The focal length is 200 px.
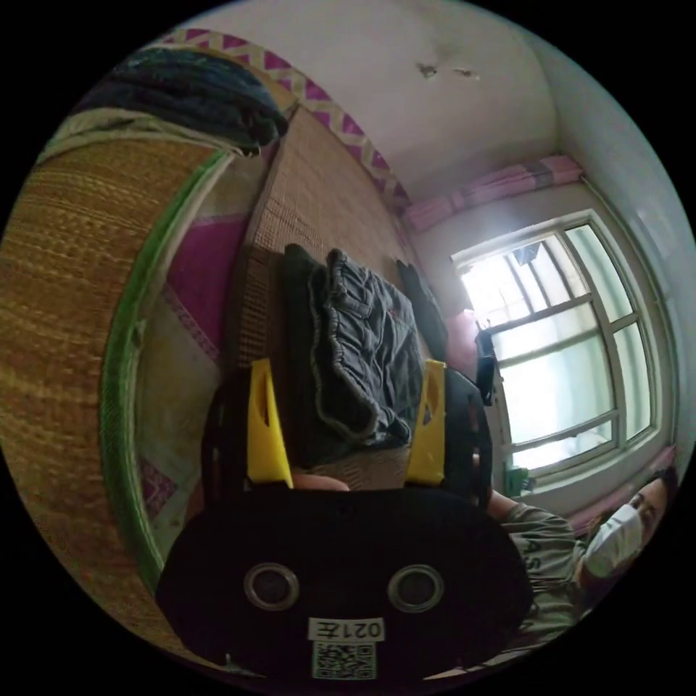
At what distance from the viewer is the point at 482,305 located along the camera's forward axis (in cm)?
178.0

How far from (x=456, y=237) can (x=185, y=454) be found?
7.722 feet

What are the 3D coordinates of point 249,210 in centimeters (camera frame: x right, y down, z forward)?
(-16.3, -22.7, 25.4)

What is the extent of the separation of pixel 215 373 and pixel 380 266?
2.182ft

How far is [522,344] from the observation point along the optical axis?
4.841 ft

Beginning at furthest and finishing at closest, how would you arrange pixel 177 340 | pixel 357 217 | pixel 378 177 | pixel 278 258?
pixel 378 177 → pixel 357 217 → pixel 278 258 → pixel 177 340

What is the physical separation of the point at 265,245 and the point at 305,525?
1.033 feet

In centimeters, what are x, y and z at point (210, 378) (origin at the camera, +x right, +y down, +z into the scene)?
(-13.5, 2.3, 16.7)

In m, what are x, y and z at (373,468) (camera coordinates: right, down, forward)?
(0.034, 0.194, 0.314)

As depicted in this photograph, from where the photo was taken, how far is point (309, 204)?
404 mm

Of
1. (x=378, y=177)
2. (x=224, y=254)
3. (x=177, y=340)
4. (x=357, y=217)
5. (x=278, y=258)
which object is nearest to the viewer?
(x=177, y=340)

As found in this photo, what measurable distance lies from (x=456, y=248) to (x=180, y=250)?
2.194 m

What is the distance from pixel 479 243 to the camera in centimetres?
159.9

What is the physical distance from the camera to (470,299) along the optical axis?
1.689m

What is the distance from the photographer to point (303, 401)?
0.728 feet

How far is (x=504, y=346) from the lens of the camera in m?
1.577

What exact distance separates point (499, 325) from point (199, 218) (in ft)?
6.805

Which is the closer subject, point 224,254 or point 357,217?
point 224,254

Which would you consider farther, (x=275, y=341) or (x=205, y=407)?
(x=275, y=341)

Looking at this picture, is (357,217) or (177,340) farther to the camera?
(357,217)

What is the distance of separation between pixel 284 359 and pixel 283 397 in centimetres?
4.6

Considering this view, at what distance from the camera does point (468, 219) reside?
1638mm

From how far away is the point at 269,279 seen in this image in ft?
0.816
